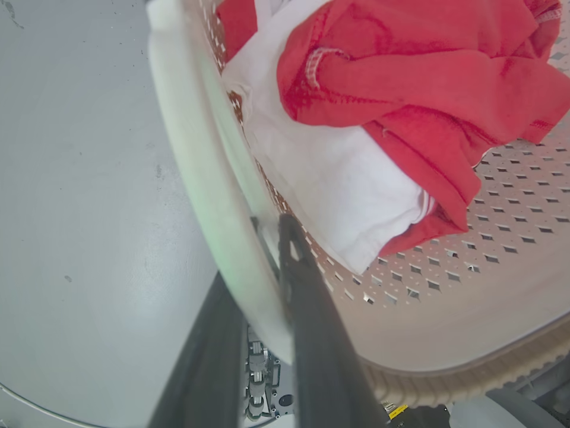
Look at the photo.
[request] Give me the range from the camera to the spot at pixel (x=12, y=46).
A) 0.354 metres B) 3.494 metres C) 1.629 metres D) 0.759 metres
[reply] A
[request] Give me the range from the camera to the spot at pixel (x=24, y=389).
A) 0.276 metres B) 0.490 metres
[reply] B
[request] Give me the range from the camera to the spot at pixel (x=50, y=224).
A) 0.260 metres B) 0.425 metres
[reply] B
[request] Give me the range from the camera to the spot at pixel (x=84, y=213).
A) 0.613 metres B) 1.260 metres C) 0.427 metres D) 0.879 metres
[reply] C
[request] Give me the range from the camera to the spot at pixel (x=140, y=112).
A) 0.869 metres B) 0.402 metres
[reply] B
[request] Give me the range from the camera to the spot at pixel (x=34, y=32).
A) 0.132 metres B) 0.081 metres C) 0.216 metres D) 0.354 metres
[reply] D
